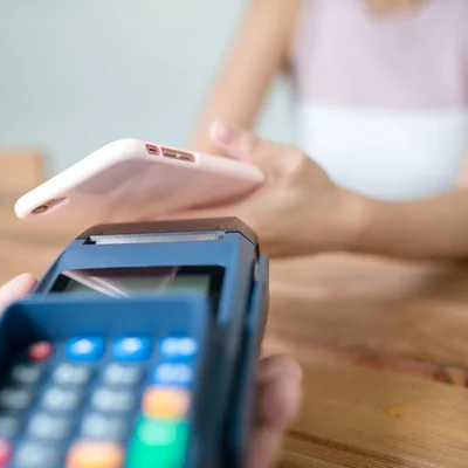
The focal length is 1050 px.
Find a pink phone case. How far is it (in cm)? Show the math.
Position in the image: (137, 184)
Endpoints: (18, 200), (259, 170)
Apparent size = √((259 − 18)² + (200 − 170)²) = 243 px
True size ≈ 12.0 cm
Distance from the camera = focal length × true size ÷ apparent size = 1050 × 12.0 ÷ 243 = 51.9 cm
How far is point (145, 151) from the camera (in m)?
0.485
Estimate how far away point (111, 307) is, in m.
0.444
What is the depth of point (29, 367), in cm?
45.0
